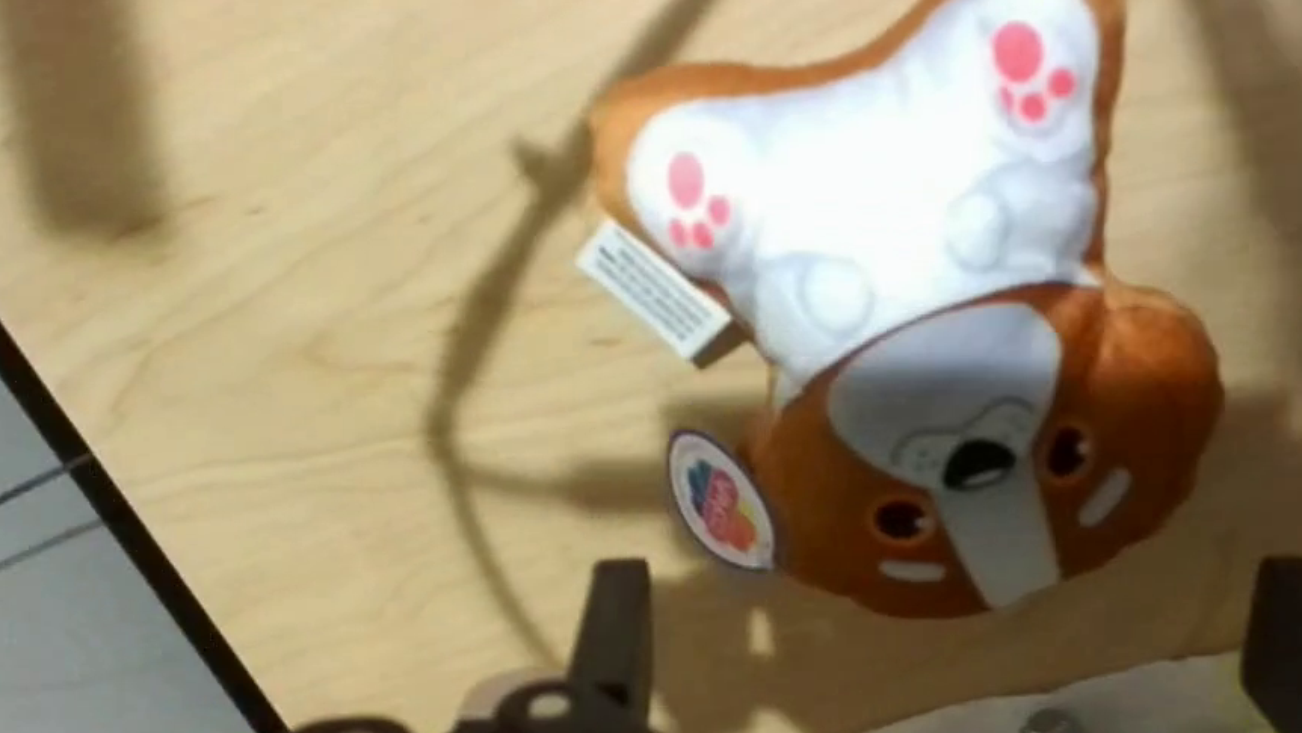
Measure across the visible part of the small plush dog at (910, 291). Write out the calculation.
True size ≈ 11.8 cm
Opposite edges: (849, 51), (991, 609)
Size in the image = sqrt((991 - 849)^2 + (609 - 51)^2) = 576 px
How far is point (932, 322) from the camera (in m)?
0.201
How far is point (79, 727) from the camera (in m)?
0.599
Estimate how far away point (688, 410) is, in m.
0.291
